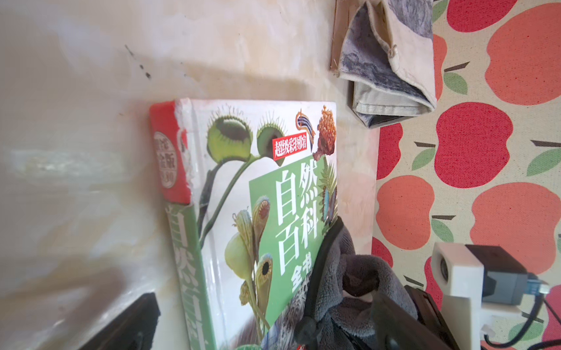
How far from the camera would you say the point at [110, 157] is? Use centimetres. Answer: 8.8 cm
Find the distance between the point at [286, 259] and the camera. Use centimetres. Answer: 16.3 cm
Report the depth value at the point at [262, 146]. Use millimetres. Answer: 130 mm
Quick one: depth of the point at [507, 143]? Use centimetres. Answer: 51.9 cm
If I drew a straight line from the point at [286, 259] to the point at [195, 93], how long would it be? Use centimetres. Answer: 12.1 cm
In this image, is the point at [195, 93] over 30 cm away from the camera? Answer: no
